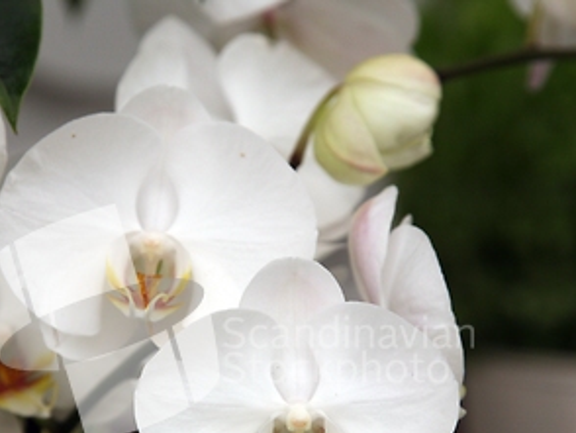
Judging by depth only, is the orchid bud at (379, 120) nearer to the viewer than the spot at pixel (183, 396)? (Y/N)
N

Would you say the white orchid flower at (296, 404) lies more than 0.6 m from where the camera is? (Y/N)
N

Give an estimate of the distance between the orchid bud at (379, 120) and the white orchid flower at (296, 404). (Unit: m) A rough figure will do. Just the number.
0.10

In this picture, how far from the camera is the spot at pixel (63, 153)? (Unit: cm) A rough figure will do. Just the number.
39

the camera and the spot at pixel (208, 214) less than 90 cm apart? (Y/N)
Y

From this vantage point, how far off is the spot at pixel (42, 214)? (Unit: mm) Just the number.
399

